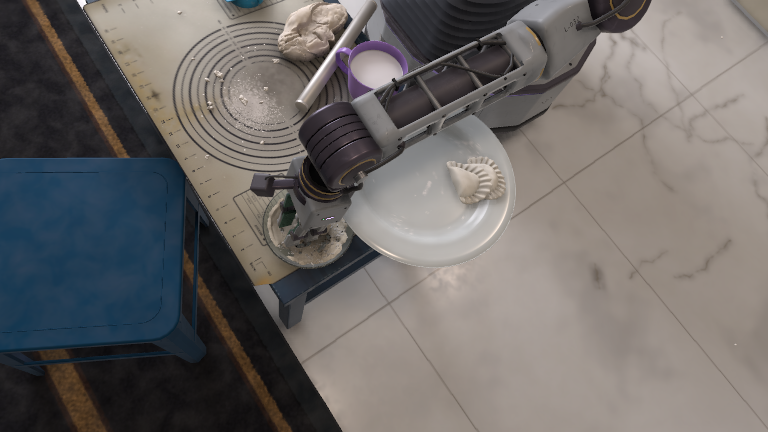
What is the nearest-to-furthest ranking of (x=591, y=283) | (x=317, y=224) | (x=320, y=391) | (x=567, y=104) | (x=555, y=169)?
(x=317, y=224) < (x=320, y=391) < (x=591, y=283) < (x=555, y=169) < (x=567, y=104)

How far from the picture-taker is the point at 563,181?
144.2 cm

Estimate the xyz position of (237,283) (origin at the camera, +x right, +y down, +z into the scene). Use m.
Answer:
(-0.334, 0.154, 1.162)

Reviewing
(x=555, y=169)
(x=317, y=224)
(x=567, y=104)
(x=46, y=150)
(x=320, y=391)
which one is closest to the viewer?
(x=317, y=224)

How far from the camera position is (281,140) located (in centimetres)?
85.2

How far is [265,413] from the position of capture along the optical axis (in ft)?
3.522

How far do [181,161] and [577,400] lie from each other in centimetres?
102.8

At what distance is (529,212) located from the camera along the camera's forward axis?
1.383 meters

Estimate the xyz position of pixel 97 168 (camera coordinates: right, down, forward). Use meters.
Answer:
(-0.503, -0.083, 0.894)

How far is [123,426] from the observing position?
101.6 cm

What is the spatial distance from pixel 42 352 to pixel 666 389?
56.16 inches

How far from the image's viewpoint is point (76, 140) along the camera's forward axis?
1215mm

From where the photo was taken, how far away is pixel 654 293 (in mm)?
1363

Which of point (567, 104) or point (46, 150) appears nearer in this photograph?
point (46, 150)

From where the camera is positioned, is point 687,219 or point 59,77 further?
point 687,219

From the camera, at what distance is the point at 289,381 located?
3.627ft

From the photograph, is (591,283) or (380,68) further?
(591,283)

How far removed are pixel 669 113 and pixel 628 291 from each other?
0.643m

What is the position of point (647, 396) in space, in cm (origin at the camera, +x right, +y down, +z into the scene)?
(64.8, 44.4, 125.2)

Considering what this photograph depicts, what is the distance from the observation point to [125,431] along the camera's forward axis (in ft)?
3.326

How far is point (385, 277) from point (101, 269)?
621 mm

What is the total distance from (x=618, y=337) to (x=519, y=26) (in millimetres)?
971

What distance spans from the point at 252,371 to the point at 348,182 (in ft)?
2.267
